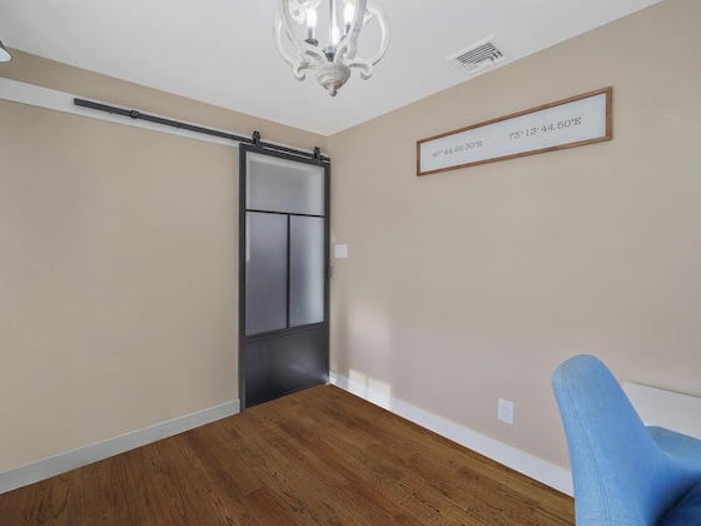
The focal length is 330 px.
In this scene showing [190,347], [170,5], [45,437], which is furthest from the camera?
[190,347]

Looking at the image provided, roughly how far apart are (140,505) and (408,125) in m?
2.88

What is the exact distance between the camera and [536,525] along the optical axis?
1575 mm

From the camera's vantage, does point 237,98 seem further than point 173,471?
Yes

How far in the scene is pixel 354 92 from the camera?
92.6 inches

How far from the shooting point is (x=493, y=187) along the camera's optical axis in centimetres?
212

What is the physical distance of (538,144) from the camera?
193 centimetres

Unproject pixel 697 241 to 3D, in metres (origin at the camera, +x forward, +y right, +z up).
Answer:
(1.52, 1.48, 0.09)

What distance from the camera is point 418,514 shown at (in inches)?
63.4

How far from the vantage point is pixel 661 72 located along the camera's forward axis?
5.22ft

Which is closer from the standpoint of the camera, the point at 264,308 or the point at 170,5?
the point at 170,5

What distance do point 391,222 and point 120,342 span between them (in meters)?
2.11

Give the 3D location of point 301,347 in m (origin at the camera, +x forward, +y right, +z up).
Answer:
(3.00, -0.47, -0.77)

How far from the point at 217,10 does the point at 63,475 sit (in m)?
2.63

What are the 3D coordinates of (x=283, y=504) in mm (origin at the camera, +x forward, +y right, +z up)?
(1632, -342, -1209)

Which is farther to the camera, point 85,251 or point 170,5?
point 85,251

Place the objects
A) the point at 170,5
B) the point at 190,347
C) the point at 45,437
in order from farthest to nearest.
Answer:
the point at 190,347
the point at 45,437
the point at 170,5

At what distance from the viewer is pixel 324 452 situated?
2.04m

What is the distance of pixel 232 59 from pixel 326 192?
1426mm

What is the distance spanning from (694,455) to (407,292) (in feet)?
5.52

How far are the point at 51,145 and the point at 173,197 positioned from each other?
690mm

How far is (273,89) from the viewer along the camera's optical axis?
7.50ft

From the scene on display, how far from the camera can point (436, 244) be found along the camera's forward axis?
2.42 metres
